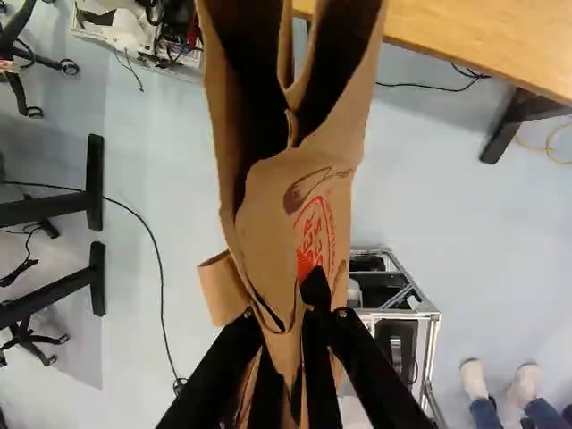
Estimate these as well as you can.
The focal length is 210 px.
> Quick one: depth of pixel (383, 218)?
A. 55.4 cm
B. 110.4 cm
B.
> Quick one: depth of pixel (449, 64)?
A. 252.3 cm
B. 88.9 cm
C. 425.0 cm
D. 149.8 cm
B.
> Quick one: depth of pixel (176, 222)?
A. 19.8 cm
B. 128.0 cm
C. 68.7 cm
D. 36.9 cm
B.
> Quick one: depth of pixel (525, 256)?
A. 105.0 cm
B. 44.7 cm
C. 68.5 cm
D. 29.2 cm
A.
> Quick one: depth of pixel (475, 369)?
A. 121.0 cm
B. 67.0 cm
A.
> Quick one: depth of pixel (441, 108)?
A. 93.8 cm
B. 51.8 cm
A.
